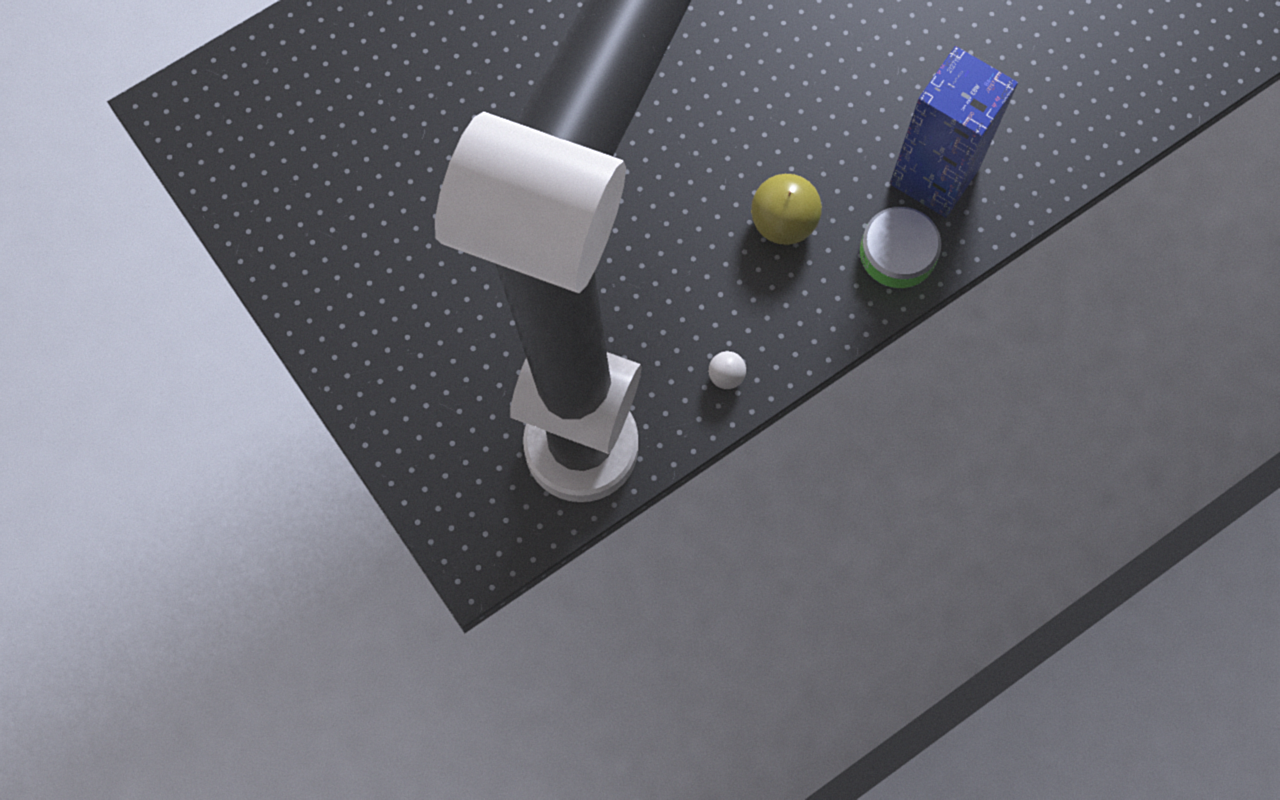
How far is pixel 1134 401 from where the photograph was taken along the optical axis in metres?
2.827

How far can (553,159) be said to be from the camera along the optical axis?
43.21 inches

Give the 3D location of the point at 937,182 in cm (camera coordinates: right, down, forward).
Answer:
(32.0, -23.4, 184.9)

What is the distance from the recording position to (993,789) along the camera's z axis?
263.4 centimetres

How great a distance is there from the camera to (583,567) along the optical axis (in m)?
2.735

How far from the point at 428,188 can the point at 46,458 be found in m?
1.181

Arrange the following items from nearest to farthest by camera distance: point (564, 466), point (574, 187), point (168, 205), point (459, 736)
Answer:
point (574, 187) < point (564, 466) < point (459, 736) < point (168, 205)

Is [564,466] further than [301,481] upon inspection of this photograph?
No

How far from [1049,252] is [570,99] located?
1907mm

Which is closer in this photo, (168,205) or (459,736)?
(459,736)

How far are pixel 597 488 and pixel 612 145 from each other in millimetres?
664

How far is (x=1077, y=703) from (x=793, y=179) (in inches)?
47.47

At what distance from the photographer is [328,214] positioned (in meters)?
1.903

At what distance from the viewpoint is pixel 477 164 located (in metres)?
1.093

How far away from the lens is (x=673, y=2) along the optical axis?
49.27 inches

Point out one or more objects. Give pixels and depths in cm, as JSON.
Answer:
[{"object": "ball", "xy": [727, 370], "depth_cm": 181.0}, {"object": "box", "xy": [951, 131], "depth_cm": 174.2}]

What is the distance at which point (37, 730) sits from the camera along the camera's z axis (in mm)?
2651

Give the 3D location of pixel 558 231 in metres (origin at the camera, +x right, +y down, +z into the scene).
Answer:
(-0.052, -0.107, 1.088)
